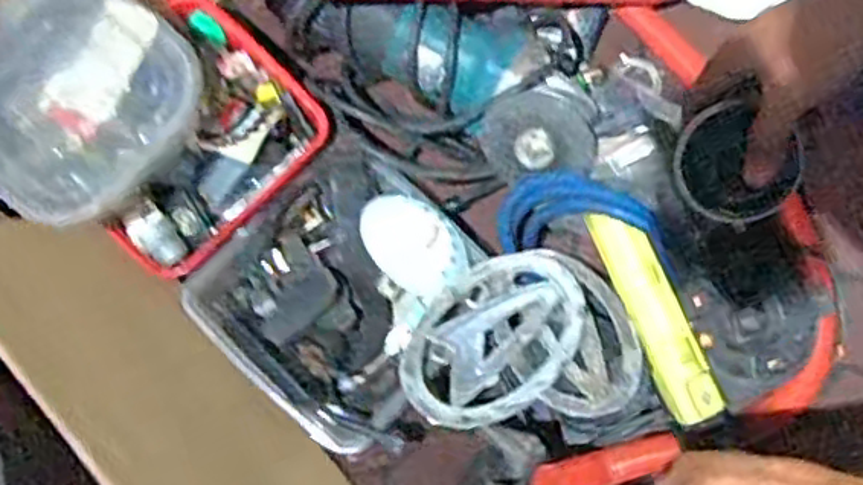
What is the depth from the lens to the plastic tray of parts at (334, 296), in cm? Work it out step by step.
Edge pixels: (212, 260), (402, 441)
Real size across the line of sight ≈ 18.2 cm
Apparent size = √((402 − 212)² + (441 − 260)²) = 262 px
Focal length ≈ 850 px
Depth = focal length × real size / apparent size = 850 × 18.2 / 262 = 59.0 cm
